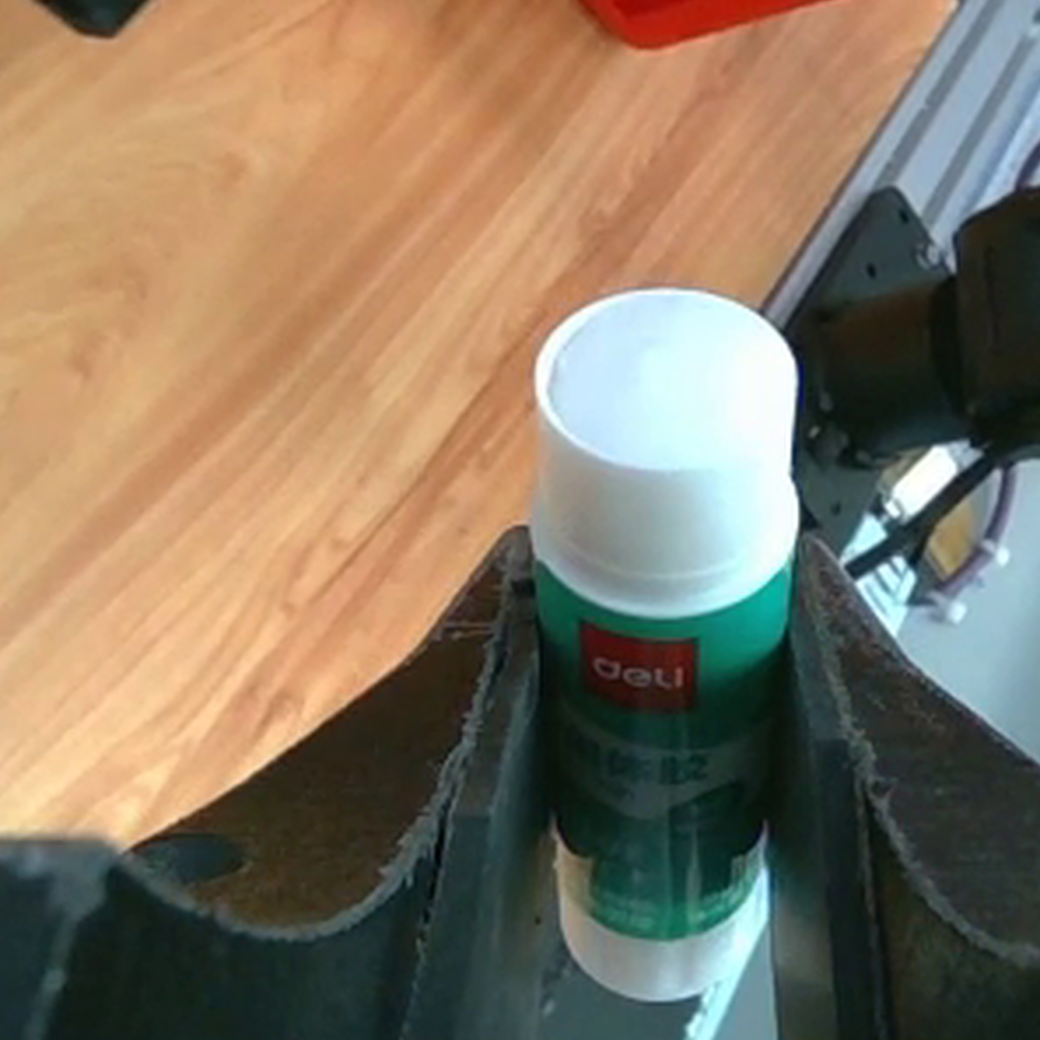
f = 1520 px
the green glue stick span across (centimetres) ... 1.8
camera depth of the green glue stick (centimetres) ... 10.5
